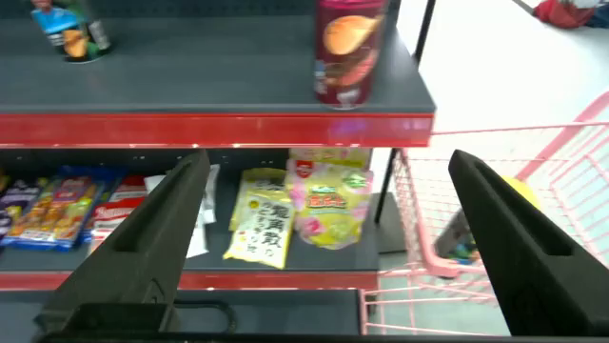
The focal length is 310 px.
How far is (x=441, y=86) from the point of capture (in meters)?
2.146

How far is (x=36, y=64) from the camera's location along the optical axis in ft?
1.481

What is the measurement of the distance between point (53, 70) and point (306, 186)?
1.453 ft

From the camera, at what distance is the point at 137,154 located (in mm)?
831

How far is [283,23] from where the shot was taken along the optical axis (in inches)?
21.53

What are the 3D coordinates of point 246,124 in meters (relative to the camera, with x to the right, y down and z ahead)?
(-0.064, -0.059, 0.361)

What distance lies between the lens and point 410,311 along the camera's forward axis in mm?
1008

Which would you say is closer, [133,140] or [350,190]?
[133,140]

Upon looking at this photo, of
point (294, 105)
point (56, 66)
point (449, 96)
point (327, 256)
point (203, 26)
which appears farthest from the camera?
point (449, 96)

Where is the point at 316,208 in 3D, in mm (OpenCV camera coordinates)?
(30, 69, 646)

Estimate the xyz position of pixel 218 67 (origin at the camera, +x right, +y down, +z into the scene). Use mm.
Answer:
(-117, -152, 435)

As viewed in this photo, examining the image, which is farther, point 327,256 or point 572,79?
point 572,79

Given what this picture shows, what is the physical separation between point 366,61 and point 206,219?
0.550 m

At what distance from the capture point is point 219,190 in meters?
0.820

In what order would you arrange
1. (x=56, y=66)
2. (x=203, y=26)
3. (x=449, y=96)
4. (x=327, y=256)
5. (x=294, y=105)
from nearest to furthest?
(x=294, y=105) → (x=56, y=66) → (x=203, y=26) → (x=327, y=256) → (x=449, y=96)

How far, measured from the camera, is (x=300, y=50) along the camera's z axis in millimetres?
468

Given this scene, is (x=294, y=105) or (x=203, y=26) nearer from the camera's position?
(x=294, y=105)

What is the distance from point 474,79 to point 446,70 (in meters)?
0.202

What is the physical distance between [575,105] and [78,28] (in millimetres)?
2669

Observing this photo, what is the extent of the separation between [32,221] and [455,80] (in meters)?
2.398

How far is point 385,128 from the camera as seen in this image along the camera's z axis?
1.197 ft

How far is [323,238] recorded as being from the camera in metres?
0.684

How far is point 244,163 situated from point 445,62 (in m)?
2.109
